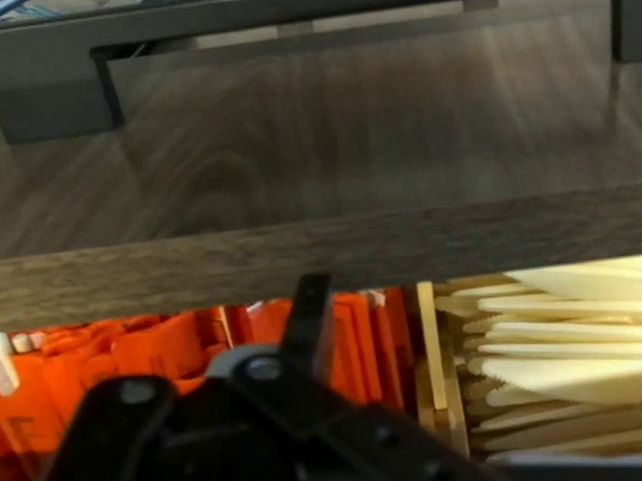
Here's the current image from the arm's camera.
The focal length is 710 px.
Query: How much farther than pixel <270, 383> is pixel <150, 308> from the camera? Reply in plain English.
Result: The distance from the camera to pixel <150, 308> minus the distance to pixel <270, 383> comes out to 5 cm.
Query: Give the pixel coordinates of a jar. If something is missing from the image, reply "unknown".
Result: unknown
Query: So how far away from us is pixel <299, 88> in this picture? Reply in plain English.
Result: Seen from the camera, pixel <299, 88> lies at a depth of 23 cm.
